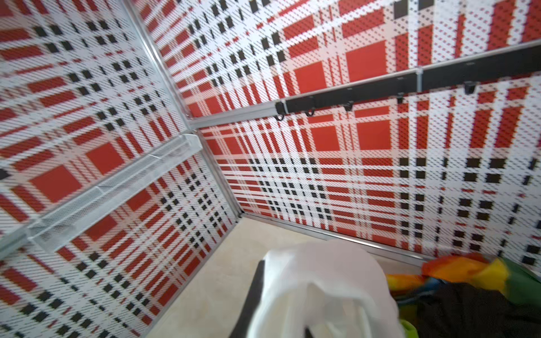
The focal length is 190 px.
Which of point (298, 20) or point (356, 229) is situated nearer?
point (298, 20)

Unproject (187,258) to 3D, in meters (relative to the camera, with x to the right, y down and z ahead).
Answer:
(-0.359, 0.363, 0.785)

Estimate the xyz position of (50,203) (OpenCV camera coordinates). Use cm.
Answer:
(-57.2, 9.2, 48.3)

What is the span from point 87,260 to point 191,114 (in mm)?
529

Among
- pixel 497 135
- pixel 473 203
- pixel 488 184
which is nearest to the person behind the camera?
pixel 497 135

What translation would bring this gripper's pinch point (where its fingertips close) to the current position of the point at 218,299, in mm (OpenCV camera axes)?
(-177, 355, 515)

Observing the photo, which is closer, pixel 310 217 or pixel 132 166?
pixel 132 166

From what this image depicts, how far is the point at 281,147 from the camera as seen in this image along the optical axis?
60.1cm

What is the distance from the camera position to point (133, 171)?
0.58 metres

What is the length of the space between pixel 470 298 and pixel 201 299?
68.6 cm

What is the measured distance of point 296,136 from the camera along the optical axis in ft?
1.79

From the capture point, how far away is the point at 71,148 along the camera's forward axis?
0.51m

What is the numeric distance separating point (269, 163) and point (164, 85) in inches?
18.46

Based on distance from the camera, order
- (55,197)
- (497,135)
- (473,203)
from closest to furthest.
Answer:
1. (497,135)
2. (473,203)
3. (55,197)

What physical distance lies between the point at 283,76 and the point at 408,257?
1.901ft

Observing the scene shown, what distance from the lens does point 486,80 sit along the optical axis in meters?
0.26

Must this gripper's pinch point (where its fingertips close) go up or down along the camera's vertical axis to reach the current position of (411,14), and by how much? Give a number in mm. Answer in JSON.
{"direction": "up", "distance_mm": 268}

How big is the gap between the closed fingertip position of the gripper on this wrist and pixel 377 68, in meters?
0.39

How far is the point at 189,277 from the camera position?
2.613 ft

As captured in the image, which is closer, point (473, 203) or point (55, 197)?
point (473, 203)

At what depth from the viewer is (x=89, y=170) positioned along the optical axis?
0.54 meters

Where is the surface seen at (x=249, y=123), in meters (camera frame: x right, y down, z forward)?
(-0.079, -0.124, 0.612)

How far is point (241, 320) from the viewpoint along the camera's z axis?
6.9cm

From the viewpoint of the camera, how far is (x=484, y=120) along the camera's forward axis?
319mm

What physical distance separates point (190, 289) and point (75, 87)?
680mm

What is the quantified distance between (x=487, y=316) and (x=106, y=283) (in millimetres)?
888

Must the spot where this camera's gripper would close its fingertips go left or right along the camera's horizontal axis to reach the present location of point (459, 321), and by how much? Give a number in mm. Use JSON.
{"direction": "right", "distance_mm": 284}
